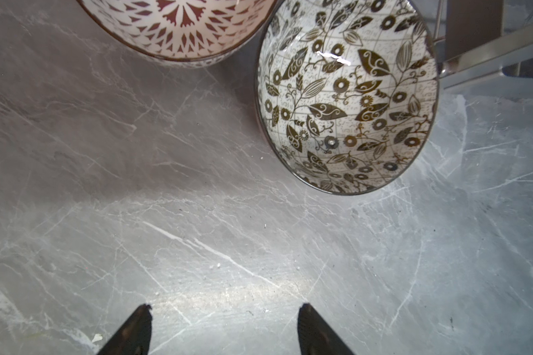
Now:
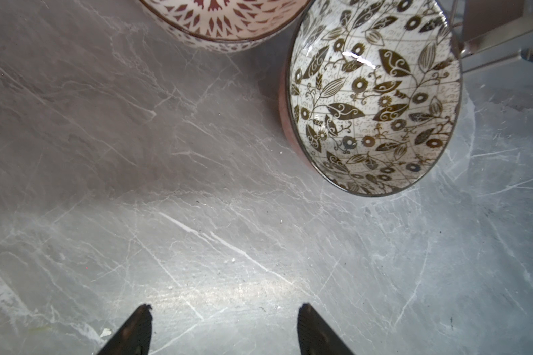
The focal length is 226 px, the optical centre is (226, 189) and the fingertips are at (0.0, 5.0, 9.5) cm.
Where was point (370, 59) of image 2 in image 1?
[350, 60]
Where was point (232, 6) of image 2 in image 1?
[204, 20]
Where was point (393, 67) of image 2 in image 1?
[372, 67]
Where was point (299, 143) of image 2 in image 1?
[271, 147]
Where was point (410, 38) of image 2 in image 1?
[387, 37]
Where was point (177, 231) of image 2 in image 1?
[162, 239]
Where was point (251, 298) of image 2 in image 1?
[238, 302]
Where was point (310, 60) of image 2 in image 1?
[289, 62]
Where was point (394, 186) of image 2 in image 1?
[369, 185]
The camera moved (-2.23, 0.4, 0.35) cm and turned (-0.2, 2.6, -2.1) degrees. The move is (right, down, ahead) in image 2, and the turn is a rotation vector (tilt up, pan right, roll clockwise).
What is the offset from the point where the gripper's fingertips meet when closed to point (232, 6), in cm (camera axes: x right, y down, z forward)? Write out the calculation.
In image 1: (204, 20)
Lens distortion: small
Without the rotation = (204, 20) rotated by (0.2, -2.6, 2.1) degrees = (200, 17)
Shift in x = 200 − 232 = -32 px
Pixels from centre = 200 − 226 = -26 px
Depth = (focal length × move right − pixels from centre × move ahead) ÷ shift = (226 × (-2.23) − (-26) × 0.35) ÷ (-32) = (-503.98 − (-9.1)) ÷ (-32) = -494.88 ÷ (-32) = 15.5 cm
Right of the camera ≈ 0.4 cm
Down from the camera ≈ -11.8 cm
From the fingertips = (right, down, depth) − fingertips = (0.4, -11.8, 15.5) − (0.0, 5.0, 9.5) = (0.4, -16.8, 6.0) cm
Would the fingertips close on that exact spot? no
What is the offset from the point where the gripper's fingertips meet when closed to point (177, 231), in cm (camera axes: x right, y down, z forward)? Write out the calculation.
In image 1: (162, 239)
Lens distortion: small
Without the rotation = (162, 239) rotated by (0.2, -2.6, 2.1) degrees = (149, 236)
Shift in x = 149 − 177 = -28 px
Pixels from centre = 149 − 226 = -77 px
Depth = (focal length × move right − pixels from centre × move ahead) ÷ shift = (226 × (-2.23) − (-77) × 0.35) ÷ (-28) = (-503.98 − (-26.95)) ÷ (-28) = -477.03 ÷ (-28) = 17.0 cm
Right of the camera ≈ -3.7 cm
Down from the camera ≈ 3.0 cm
From the fingertips = (right, down, depth) − fingertips = (-3.7, 3.0, 17.0) − (0.0, 5.0, 9.5) = (-3.7, -2.0, 7.5) cm
Would the fingertips close on that exact spot? no
